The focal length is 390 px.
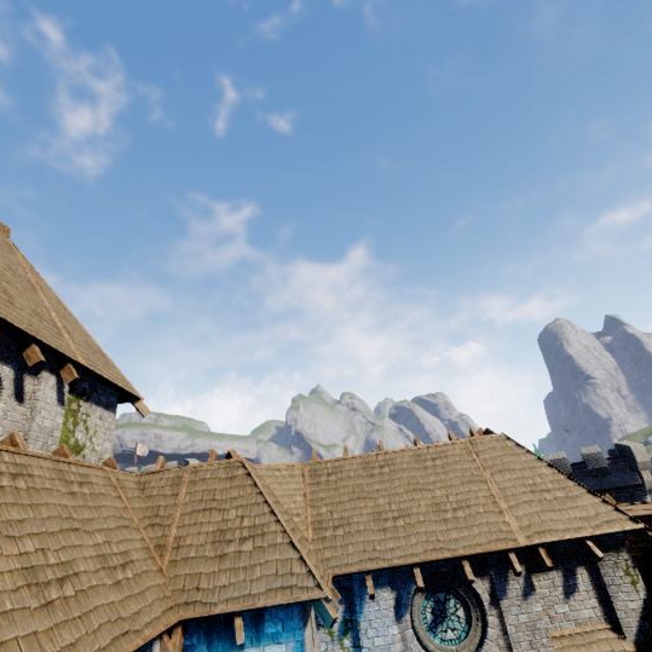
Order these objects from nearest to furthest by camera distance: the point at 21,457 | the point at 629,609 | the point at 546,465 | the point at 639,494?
the point at 21,457 < the point at 629,609 < the point at 546,465 < the point at 639,494

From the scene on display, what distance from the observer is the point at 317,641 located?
1010 cm

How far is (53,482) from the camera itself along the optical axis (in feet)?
23.6

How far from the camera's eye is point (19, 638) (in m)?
4.54

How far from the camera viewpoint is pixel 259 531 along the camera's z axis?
913 cm

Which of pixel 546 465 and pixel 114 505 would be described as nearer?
pixel 114 505

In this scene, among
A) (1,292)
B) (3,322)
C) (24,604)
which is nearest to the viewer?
(24,604)

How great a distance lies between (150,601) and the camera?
24.0 feet

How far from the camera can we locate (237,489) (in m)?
10.2

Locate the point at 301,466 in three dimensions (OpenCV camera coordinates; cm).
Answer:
(-85, 496, 1369)

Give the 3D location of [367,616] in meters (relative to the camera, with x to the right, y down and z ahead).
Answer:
(1.10, 7.75, 10.38)

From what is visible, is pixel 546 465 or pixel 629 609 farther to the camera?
pixel 546 465

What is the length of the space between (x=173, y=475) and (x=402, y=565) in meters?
6.70

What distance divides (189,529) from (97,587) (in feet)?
10.2

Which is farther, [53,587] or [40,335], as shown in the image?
[40,335]

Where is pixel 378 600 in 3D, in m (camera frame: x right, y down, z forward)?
(1.40, 7.42, 10.51)

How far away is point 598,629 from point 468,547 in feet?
12.1

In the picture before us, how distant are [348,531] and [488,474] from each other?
16.0 feet

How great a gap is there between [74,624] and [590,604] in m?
12.3

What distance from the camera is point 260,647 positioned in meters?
7.92

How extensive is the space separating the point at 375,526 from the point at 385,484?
1487 mm

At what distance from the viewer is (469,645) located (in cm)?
1022

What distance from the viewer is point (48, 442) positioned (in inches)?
374
